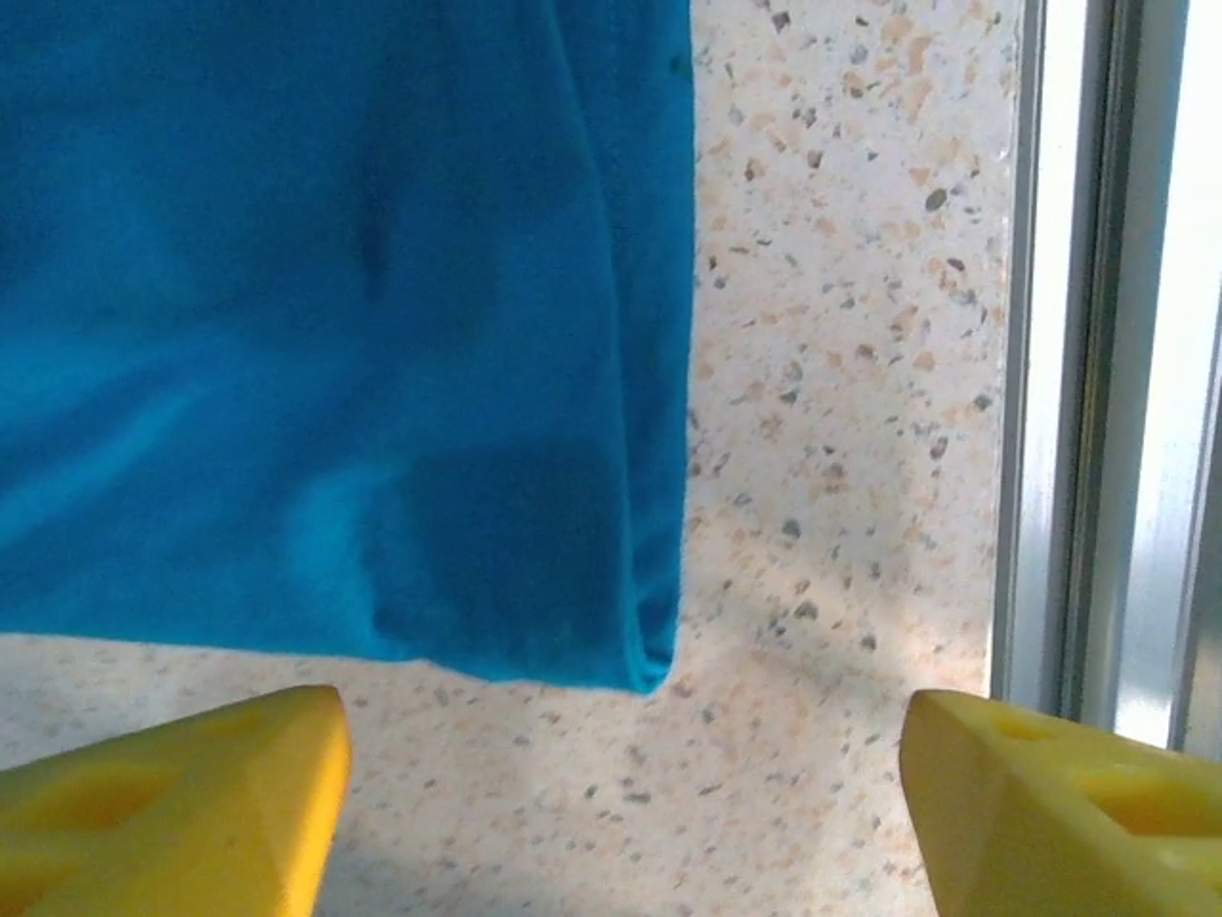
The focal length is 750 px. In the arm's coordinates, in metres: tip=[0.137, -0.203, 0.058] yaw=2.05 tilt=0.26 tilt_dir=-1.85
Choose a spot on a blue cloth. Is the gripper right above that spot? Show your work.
Blue cloth: pixel (346, 262)
Spot straight below the gripper: (670, 576)
Error right in the image ≈ -0.058 m
Error up in the image ≈ 0.055 m
Image right, in the arm's axes = (cos(yaw), sin(yaw)) = (cos(2.05), sin(2.05)) = (-0.461, 0.887)
Image up, in the arm's axes = (-sin(yaw), cos(yaw)) = (-0.887, -0.461)
Move = error right × image right + error up × image up = -0.058 × (-0.461, 0.887) + 0.055 × (-0.887, -0.461) = (-0.022, -0.077) m
New position = tip + move = (0.137, -0.203) + (-0.022, -0.077) = (0.115, -0.280) m
Length of the move = √((-0.022)² + (-0.077)²) = 0.080 m
Lined up (within 0.02 m)? 0.080 ≥ 0.02, so no
